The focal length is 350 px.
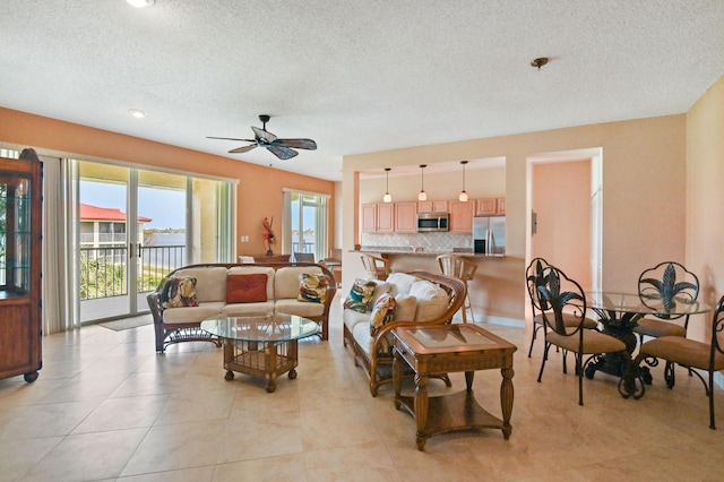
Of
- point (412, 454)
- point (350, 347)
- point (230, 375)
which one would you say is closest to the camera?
point (412, 454)

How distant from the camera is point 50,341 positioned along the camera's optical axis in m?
4.10

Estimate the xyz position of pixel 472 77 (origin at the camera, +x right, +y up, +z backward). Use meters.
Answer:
(1.00, 1.48, -3.17)

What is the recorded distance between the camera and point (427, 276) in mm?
3654

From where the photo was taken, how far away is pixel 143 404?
2.60m

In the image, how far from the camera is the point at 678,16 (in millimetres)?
2271

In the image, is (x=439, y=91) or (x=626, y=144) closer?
(x=439, y=91)

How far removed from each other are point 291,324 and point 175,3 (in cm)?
260

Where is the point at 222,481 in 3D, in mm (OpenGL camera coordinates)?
(-721, -1241, -1803)

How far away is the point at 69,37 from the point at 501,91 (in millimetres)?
3648

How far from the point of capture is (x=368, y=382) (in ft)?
9.91

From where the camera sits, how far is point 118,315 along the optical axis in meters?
5.17

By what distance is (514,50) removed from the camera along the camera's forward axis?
8.80 ft

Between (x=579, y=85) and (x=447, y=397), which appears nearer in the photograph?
(x=447, y=397)

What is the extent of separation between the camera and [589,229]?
6266 mm

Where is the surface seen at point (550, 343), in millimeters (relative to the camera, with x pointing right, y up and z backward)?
(1663, -904, -3084)

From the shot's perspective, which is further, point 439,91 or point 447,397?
point 439,91

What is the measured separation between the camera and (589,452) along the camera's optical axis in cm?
207

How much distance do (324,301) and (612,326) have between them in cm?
293

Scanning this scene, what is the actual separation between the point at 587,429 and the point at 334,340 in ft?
8.76

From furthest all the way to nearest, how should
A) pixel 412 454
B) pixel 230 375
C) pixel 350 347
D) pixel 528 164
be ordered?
pixel 528 164, pixel 350 347, pixel 230 375, pixel 412 454

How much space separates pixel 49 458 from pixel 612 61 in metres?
4.76

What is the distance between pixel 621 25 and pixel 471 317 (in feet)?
13.0
